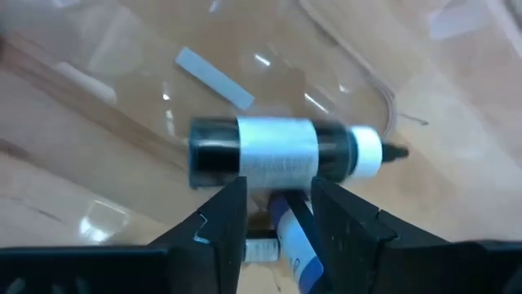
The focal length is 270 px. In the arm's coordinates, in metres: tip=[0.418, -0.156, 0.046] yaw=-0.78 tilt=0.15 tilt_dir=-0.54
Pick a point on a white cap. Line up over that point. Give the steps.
White cap: at (369, 142)
Spot straight below the gripper: (274, 169)
Offset right in the picture ≈ 0.052 m
Offset up in the picture ≈ 0.010 m
Picture right, in the arm's axes = (cos(yaw), sin(yaw)) = (cos(-0.78), sin(-0.78)) = (0.711, -0.703)
Picture up, in the arm's axes = (-sin(yaw), cos(yaw)) = (0.703, 0.711)
Move = offset right × picture right + offset up × picture up = 0.052 × (0.711, -0.703) + 0.010 × (0.703, 0.711) = (0.044, -0.029) m
Goal = tip + move = (0.418, -0.156) + (0.044, -0.029) = (0.462, -0.185) m
Length of the move = √(0.044² + (-0.029)²) = 0.053 m
Already lined up (within 0.02 m)? 0.053 ≥ 0.02, so no
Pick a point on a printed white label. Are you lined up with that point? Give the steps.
Printed white label: at (280, 146)
Spot straight below the gripper: (274, 169)
Offset right in the picture ≈ 0.003 m
Offset up in the picture ≈ 0.011 m
Picture right, in the arm's axes = (cos(yaw), sin(yaw)) = (cos(-0.78), sin(-0.78)) = (0.711, -0.703)
Picture up, in the arm's axes = (-sin(yaw), cos(yaw)) = (0.703, 0.711)
Move = offset right × picture right + offset up × picture up = 0.003 × (0.711, -0.703) + 0.011 × (0.703, 0.711) = (0.010, 0.006) m
Goal = tip + move = (0.418, -0.156) + (0.010, 0.006) = (0.428, -0.150) m
Length of the move = √(0.010² + 0.006²) = 0.012 m
Lined up (within 0.02 m)? 0.012 < 0.02, so yes
